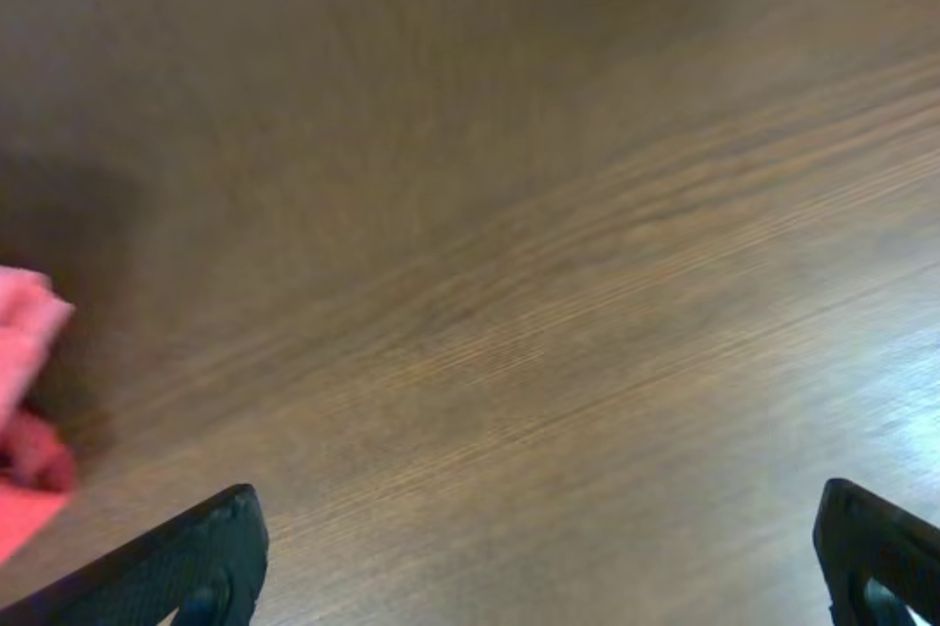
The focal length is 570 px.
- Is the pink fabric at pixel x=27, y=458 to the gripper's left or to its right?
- Left, judging by the image.
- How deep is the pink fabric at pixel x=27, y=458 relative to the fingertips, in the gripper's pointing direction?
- That'd be 0.110 m.
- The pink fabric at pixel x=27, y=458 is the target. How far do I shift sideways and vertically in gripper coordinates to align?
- The gripper should go 0.212 m left and 0.084 m down.
